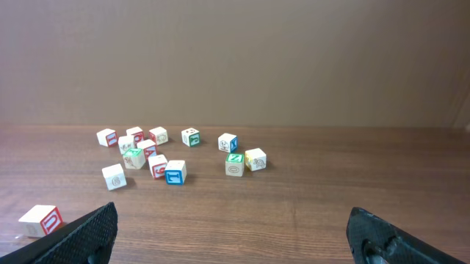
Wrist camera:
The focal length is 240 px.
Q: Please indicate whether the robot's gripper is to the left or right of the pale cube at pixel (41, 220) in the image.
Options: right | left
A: right
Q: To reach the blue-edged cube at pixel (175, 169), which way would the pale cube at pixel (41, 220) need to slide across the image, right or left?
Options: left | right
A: right
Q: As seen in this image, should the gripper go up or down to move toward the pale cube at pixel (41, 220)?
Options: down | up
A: down
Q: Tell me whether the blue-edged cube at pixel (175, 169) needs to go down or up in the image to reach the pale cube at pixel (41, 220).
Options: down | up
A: down
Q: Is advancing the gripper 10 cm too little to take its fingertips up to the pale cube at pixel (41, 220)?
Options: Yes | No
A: Yes
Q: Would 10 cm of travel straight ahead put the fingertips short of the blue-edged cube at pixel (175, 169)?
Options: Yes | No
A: Yes
